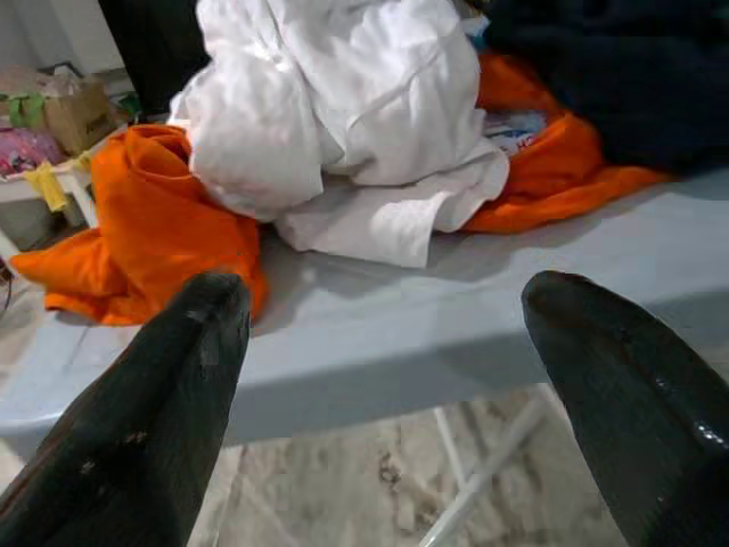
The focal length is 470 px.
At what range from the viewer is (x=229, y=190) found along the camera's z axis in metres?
0.221

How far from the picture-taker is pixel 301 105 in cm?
21.5

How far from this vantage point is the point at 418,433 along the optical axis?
98.0cm

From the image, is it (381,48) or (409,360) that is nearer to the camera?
(409,360)

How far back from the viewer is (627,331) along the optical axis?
0.226 feet

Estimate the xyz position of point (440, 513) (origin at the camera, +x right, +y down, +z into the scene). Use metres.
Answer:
(0.130, 0.442, 0.842)

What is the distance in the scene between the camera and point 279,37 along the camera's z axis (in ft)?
0.760

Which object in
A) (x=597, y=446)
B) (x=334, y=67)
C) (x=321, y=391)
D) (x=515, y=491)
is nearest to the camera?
(x=597, y=446)

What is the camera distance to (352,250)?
22.3 centimetres

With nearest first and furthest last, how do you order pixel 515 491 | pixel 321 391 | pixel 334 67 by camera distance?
pixel 321 391 → pixel 334 67 → pixel 515 491

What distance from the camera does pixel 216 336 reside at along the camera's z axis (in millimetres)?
78

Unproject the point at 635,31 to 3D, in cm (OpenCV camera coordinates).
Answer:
(13.4, -12.1, 23.3)

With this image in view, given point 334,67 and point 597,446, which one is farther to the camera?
point 334,67

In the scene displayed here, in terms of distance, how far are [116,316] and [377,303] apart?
111 millimetres

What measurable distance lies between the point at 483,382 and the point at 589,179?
0.137m

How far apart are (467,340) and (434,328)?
0.014 metres

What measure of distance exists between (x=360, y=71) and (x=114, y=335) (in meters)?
0.162

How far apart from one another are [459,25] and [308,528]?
878mm

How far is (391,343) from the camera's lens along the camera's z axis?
18.3 centimetres

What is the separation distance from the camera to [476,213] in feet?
0.765

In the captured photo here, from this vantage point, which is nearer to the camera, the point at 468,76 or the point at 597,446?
the point at 597,446

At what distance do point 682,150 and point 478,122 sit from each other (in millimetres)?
116

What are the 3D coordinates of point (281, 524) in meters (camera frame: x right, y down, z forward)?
(-0.163, 0.478, 0.869)
